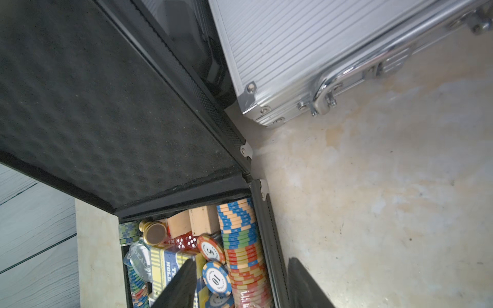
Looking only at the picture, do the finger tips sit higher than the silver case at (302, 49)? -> No
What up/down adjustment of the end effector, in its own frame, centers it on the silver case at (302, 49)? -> Up 9.8 cm
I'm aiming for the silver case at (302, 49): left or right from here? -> Right
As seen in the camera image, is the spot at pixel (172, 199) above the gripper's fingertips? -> Yes
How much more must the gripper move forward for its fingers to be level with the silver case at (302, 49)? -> About 7.2 cm
